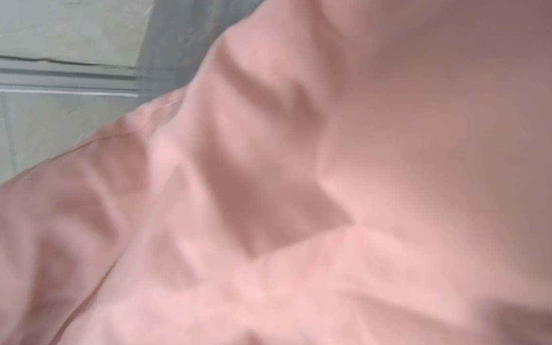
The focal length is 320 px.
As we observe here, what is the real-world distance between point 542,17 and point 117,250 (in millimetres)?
202

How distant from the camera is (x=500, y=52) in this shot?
9.5cm

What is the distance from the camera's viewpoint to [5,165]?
50.3 cm

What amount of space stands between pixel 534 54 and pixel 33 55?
61.5cm

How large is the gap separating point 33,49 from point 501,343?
2.020 ft

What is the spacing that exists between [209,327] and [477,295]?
0.125m

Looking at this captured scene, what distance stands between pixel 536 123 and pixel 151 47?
42.9 centimetres

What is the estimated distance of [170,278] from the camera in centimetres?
15.9

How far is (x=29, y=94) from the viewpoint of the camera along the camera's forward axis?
1.755ft

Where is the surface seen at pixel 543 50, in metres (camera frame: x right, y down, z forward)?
(0.072, -0.031, 0.087)

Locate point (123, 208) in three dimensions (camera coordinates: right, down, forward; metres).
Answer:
(-0.083, 0.020, 0.182)

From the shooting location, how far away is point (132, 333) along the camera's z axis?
171 millimetres

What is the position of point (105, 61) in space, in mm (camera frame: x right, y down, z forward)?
(-272, -163, 556)

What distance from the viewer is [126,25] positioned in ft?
1.542

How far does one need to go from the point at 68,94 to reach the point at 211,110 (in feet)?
1.733

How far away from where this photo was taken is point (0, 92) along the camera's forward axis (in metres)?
0.518

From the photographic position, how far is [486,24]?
9.8 centimetres

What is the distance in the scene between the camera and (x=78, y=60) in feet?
1.778
